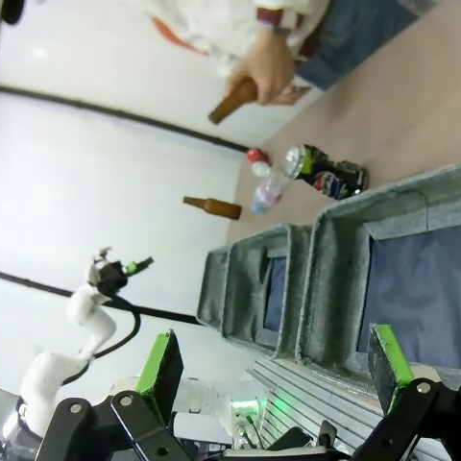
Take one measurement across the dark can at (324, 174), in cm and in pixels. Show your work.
True size ≈ 4.9 cm
Endpoints: (318, 190), (330, 161)
Size in pixels = √((330 - 318)² + (190 - 161)²) = 31 px
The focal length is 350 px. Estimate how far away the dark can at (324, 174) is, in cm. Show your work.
Depth = focal length · true size / size in pixels = 350 · 4.9 / 31 = 55.3 cm
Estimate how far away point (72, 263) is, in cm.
138.1
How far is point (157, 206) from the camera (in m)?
1.633
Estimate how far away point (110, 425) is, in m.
0.086
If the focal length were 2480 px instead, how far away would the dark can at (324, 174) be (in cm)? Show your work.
Depth = focal length · true size / size in pixels = 2480 · 4.9 / 31 = 392.0 cm
